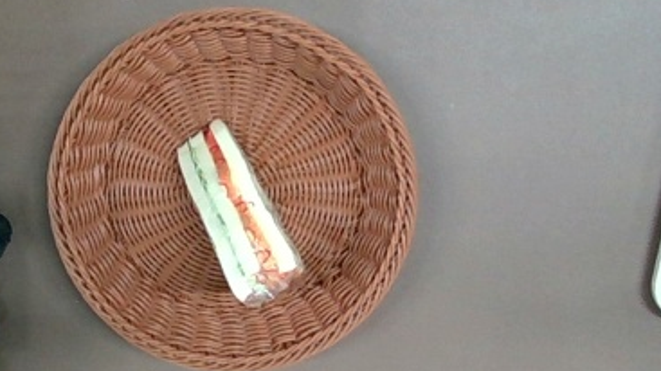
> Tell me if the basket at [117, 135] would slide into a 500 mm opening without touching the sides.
yep
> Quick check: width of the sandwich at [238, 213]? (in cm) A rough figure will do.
Something like 5 cm.
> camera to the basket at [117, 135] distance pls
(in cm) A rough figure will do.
I'd estimate 58 cm.
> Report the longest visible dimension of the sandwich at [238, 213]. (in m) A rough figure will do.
Estimated 0.15 m.
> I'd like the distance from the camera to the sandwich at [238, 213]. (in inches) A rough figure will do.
Maybe 22 in.
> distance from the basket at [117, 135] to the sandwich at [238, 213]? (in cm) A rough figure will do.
I'd say 12 cm.
